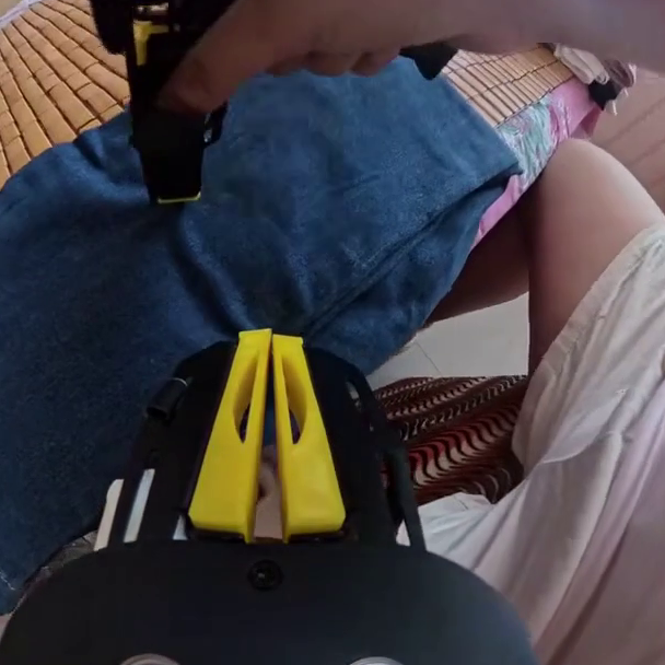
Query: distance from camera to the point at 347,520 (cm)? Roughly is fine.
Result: 6
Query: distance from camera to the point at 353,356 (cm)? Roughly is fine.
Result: 19
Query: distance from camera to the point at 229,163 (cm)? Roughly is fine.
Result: 18
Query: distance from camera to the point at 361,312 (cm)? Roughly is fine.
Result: 20
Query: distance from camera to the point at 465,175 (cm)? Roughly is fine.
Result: 23
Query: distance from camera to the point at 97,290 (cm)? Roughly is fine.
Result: 15
